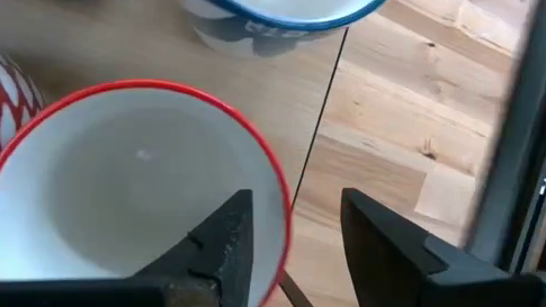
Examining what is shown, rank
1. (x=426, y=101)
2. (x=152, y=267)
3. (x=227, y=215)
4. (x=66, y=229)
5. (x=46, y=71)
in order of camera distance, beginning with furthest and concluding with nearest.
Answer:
(x=426, y=101) → (x=46, y=71) → (x=66, y=229) → (x=227, y=215) → (x=152, y=267)

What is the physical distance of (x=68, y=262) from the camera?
0.391ft

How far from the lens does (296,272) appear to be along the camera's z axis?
279 millimetres

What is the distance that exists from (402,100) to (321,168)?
8.6 centimetres

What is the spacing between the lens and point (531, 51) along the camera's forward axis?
319mm

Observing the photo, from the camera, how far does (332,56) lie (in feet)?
0.90

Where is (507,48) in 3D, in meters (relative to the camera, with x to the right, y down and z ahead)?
(0.201, -0.090, 0.313)

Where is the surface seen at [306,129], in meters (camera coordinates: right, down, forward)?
(0.025, -0.018, 0.272)

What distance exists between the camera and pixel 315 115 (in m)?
0.27

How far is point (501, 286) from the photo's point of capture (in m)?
0.04

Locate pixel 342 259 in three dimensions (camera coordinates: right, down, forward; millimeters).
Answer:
(54, 82, 288)

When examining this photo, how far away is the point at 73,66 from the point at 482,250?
0.35 m

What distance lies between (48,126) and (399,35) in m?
0.26

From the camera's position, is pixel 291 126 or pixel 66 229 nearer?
pixel 66 229

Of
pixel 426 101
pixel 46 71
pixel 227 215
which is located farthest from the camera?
pixel 426 101

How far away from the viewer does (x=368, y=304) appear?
0.281ft

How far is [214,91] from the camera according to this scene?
25.2 centimetres

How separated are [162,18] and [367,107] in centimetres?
16.3

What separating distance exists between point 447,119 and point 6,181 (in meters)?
0.30

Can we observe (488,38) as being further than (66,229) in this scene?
Yes

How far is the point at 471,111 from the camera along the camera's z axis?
30.9 cm

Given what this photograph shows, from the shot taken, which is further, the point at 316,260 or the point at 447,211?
the point at 447,211

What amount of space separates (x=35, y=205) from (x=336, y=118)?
212 mm
